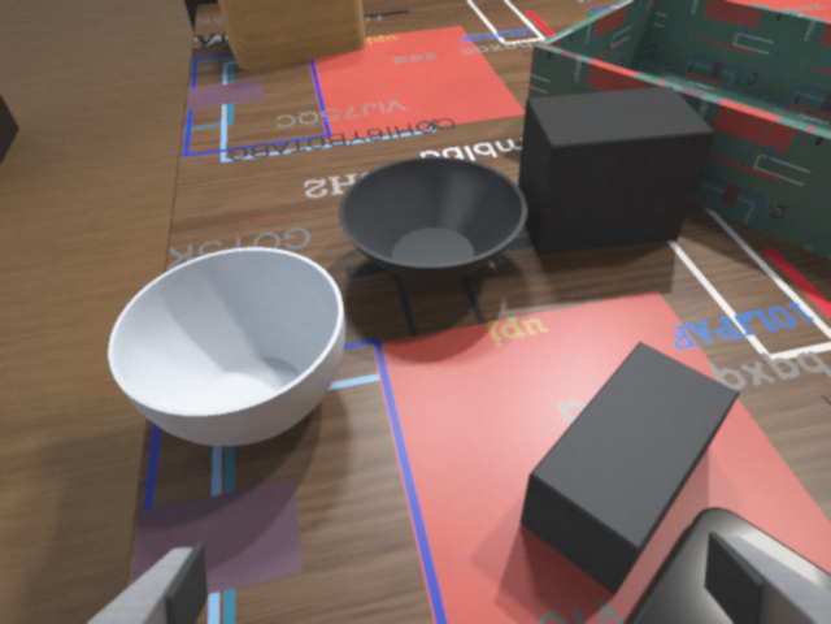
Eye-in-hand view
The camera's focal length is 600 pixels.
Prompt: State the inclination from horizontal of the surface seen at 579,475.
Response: approximately 0°

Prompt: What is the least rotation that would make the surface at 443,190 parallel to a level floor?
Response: approximately 52°

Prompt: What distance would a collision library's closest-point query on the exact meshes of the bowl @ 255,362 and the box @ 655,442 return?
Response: approximately 76 mm

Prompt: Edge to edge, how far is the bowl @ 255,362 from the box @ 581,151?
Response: approximately 113 mm

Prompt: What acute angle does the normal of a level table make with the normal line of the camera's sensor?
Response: approximately 45°

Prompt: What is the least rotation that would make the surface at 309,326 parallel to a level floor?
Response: approximately 56°

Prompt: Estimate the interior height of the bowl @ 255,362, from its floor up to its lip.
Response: approximately 43 mm

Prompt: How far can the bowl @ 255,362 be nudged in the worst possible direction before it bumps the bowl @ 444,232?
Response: approximately 26 mm

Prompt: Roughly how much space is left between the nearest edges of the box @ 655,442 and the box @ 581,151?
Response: approximately 91 mm

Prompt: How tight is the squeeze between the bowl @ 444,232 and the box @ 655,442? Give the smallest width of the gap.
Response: approximately 70 mm

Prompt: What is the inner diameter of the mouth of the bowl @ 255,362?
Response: approximately 80 mm

